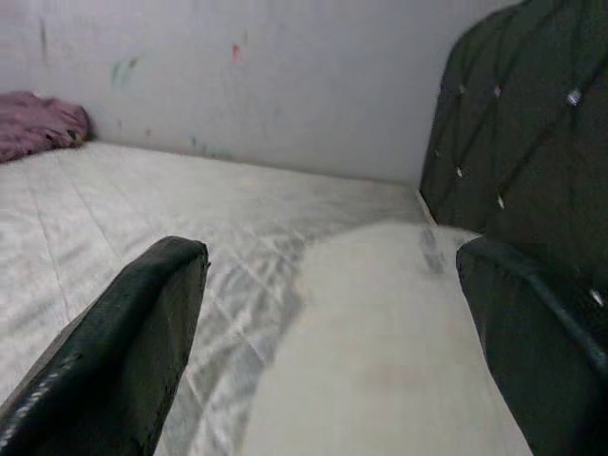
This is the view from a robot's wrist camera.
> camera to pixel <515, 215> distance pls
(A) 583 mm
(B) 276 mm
(A) 583 mm
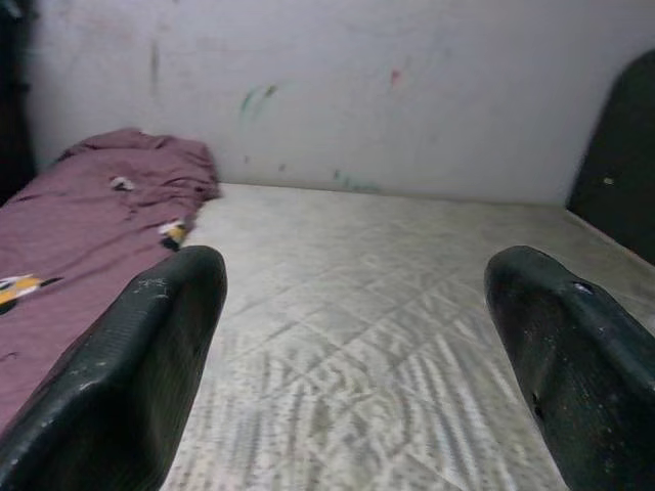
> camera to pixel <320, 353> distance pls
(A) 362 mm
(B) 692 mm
(B) 692 mm
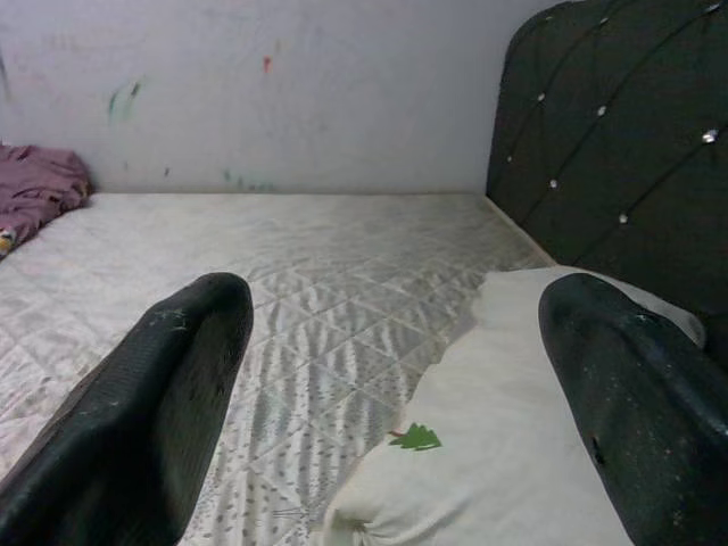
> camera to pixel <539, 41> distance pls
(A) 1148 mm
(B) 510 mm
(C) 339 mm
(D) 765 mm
(A) 1148 mm
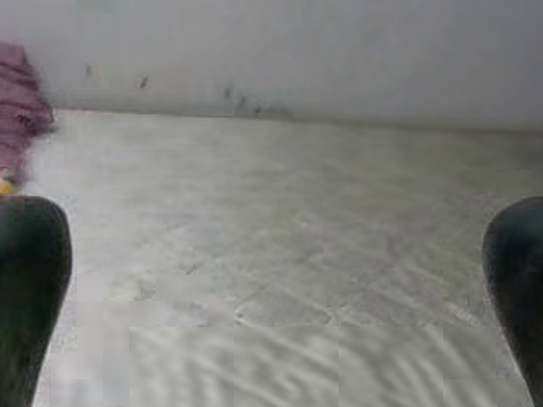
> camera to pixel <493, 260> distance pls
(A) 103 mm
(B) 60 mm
(A) 103 mm
